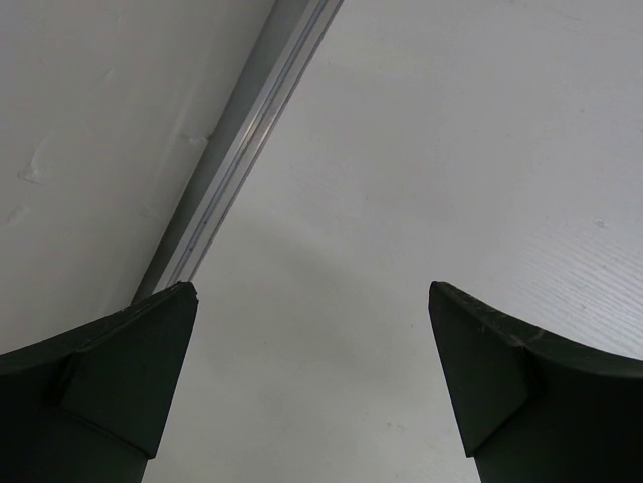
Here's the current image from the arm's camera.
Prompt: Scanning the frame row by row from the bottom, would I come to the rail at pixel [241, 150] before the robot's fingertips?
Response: no

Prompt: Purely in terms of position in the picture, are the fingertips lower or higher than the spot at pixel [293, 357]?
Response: higher

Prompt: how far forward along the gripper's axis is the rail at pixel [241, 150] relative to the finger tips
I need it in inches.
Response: 8.9

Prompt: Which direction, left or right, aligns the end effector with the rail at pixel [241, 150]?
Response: left

